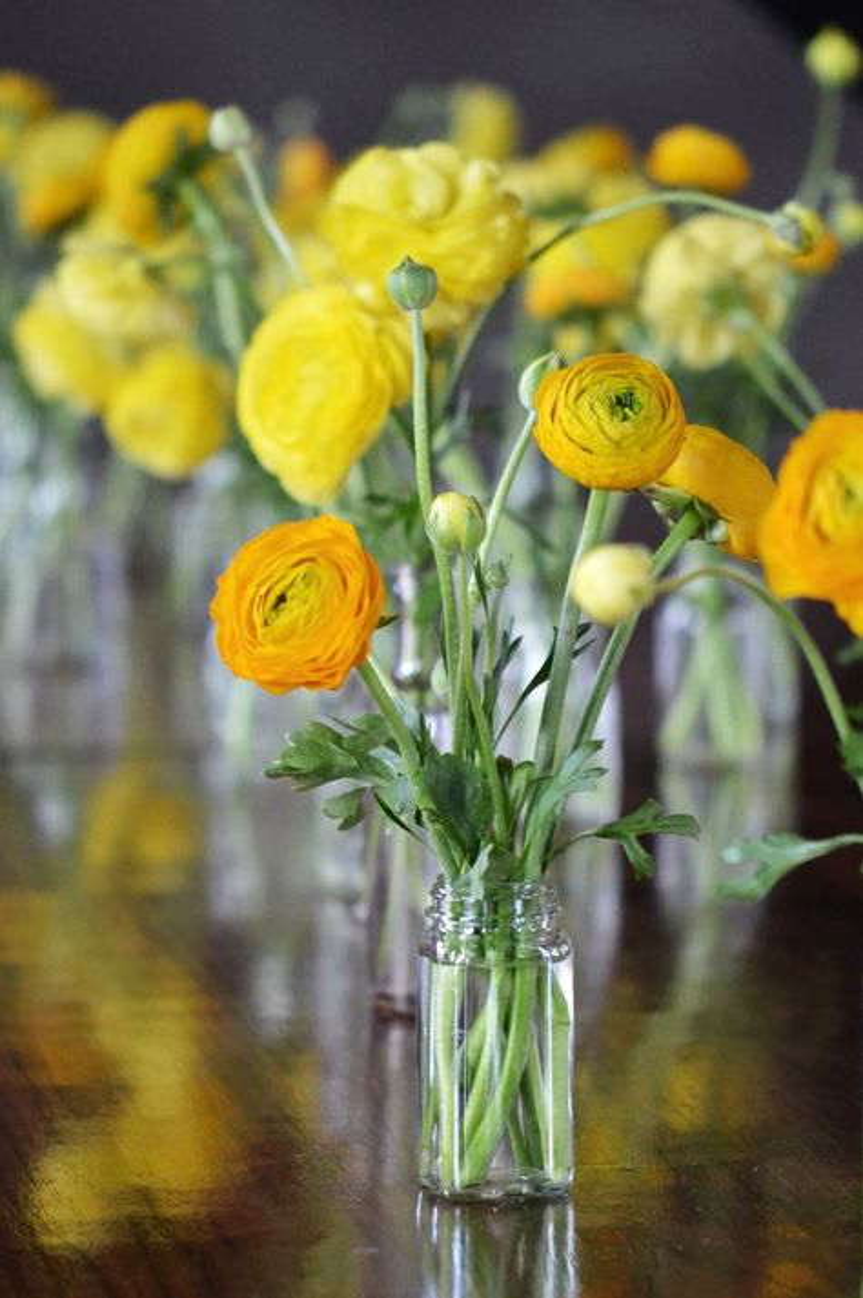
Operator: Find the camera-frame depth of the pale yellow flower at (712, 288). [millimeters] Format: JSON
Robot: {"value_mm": 1629}
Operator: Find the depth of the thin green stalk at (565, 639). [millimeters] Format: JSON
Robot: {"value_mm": 1135}
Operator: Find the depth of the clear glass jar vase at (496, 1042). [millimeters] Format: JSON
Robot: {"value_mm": 1132}
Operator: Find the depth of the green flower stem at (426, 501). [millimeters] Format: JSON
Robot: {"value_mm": 1128}
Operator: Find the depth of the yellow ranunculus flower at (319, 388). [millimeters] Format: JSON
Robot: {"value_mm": 1274}
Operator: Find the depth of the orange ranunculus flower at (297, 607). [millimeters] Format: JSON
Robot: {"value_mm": 1066}
